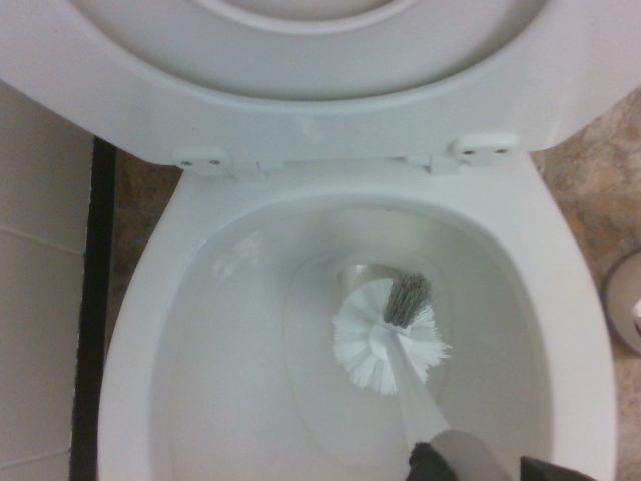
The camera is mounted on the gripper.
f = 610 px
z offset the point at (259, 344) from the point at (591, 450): 187 mm.
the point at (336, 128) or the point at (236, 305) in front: The point at (336, 128).
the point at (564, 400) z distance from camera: 390 mm.
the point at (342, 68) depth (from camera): 329 mm.
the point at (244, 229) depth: 487 mm.
